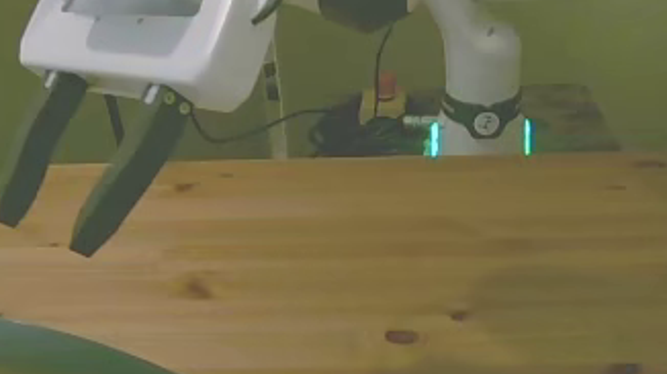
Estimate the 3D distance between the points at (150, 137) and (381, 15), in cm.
20.4
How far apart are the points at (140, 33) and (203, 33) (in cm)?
5.4
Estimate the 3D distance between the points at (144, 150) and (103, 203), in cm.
3.6
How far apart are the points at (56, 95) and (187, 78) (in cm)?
12.7
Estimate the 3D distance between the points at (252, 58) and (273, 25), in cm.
2.6
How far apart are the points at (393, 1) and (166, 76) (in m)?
0.192
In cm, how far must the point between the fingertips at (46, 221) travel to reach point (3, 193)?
4.2
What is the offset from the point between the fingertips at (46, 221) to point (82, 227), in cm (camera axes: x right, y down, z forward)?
3.4, 0.3, -3.4
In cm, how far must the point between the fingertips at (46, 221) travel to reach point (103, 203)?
5.4
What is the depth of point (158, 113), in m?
0.436
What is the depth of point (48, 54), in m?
0.502
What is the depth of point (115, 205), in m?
0.439
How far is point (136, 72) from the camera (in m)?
0.447
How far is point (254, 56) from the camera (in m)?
0.432
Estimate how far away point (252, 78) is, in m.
0.433
